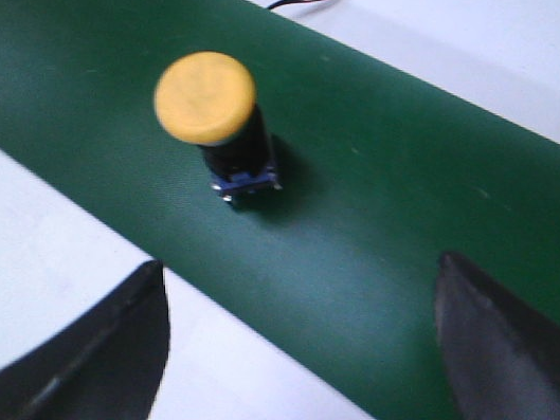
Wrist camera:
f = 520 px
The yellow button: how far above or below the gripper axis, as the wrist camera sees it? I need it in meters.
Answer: 0.032 up
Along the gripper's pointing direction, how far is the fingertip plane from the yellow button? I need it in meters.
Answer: 0.061
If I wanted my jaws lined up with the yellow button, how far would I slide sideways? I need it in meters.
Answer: 0.032 left
